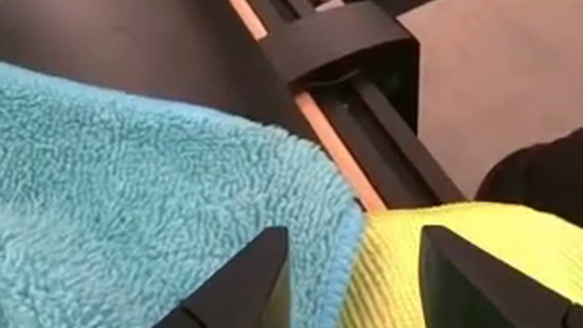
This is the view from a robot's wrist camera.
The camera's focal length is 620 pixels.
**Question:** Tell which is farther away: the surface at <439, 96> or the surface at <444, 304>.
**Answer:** surface at <439, 96>

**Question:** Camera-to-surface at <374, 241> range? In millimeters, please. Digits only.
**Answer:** 148

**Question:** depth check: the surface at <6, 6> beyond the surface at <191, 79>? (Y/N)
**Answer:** Y

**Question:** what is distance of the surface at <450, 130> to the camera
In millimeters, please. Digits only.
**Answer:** 1201

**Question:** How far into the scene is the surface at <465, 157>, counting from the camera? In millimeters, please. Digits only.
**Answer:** 1157

